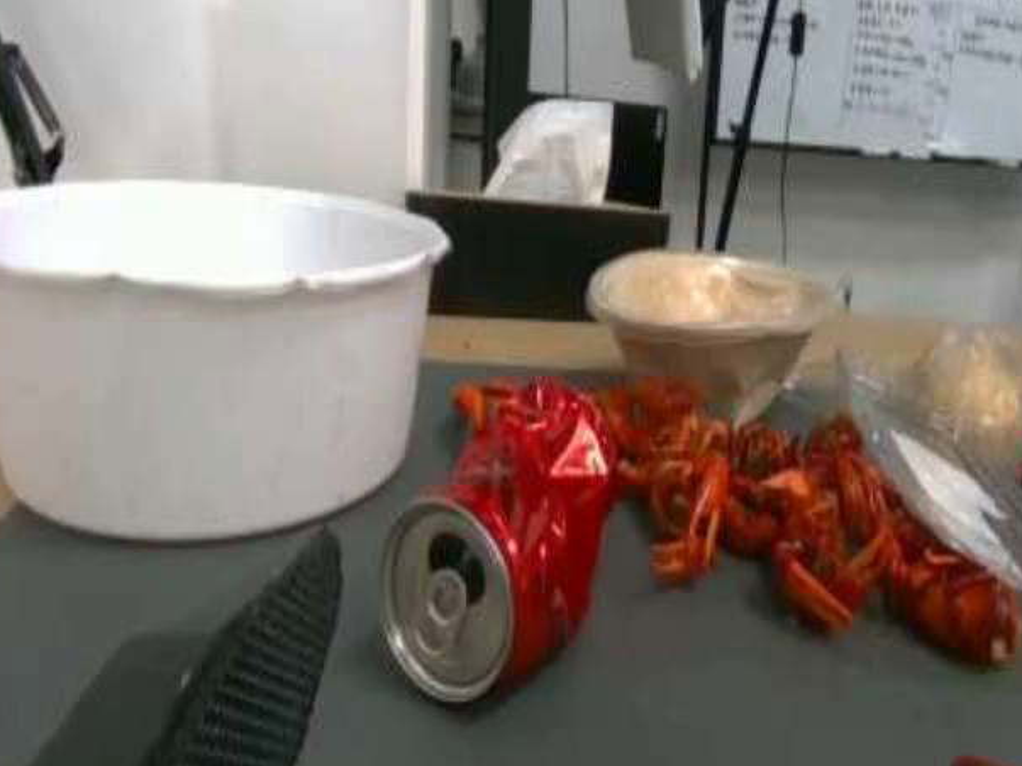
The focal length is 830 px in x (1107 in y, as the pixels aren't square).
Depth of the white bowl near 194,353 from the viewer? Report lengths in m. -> 0.316 m
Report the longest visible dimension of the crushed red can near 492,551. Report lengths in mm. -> 125 mm
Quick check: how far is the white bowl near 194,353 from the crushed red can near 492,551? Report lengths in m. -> 0.143 m
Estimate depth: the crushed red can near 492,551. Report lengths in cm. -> 26.3 cm
